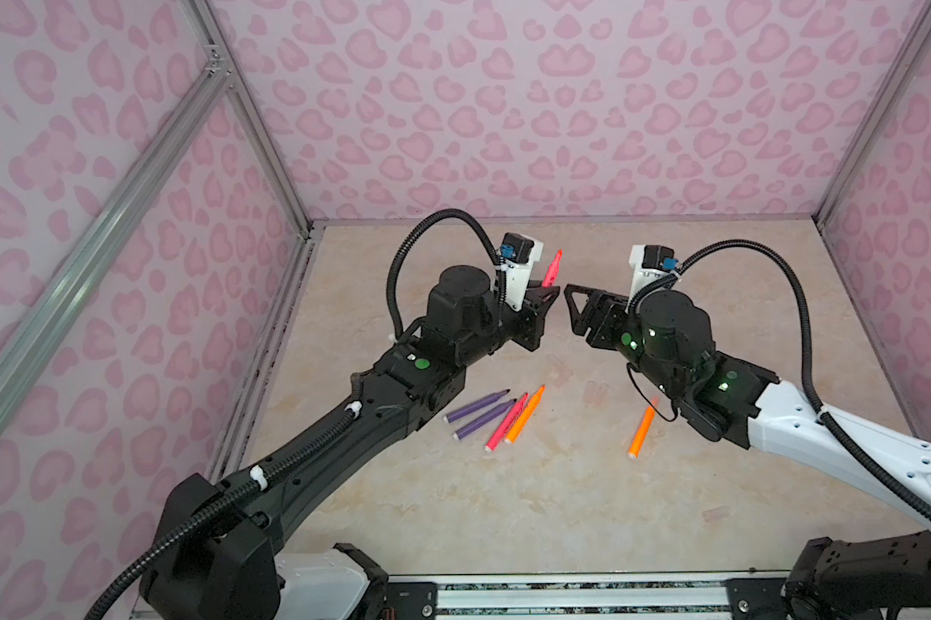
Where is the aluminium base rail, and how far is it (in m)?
(659, 597), 0.768 m
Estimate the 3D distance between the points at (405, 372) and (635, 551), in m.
0.479
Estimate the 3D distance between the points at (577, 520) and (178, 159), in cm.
80.4
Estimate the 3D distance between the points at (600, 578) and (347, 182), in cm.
90.4
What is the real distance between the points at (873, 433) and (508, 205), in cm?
89.0
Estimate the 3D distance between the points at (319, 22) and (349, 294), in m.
0.510
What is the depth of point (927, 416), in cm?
96.5
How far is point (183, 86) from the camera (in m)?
0.871
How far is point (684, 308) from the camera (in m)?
0.572
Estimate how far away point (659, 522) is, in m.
0.831
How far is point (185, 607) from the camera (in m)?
0.419
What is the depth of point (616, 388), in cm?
96.9
